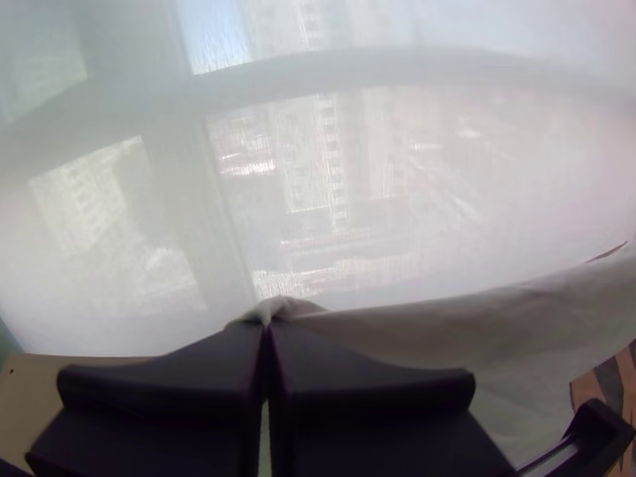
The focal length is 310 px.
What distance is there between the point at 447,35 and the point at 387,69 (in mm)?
101

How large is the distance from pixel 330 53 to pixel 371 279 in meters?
0.318

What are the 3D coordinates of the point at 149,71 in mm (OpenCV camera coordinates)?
(-179, -191, 266)

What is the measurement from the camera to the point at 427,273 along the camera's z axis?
0.466m

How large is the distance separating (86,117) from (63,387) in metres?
0.382

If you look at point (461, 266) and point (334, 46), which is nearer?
point (334, 46)

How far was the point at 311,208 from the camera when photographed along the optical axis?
0.390 metres

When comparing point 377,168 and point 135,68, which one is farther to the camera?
point 377,168

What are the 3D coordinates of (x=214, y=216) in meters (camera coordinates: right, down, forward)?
(-0.132, -0.028, 0.374)

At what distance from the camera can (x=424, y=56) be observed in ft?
1.000

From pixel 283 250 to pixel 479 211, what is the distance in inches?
11.95

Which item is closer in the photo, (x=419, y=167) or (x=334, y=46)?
(x=334, y=46)

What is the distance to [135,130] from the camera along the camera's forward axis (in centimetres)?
29.7

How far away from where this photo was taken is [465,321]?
19.0cm

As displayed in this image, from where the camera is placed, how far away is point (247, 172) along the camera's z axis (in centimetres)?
35.3

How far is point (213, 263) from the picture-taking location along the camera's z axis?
40.8cm

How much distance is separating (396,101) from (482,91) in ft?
0.443

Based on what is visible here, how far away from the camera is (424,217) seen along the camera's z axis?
0.418 metres

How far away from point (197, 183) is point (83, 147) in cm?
16.5

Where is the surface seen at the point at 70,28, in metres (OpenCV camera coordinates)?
(-0.278, -0.261, 0.205)

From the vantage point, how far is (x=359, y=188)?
385 millimetres
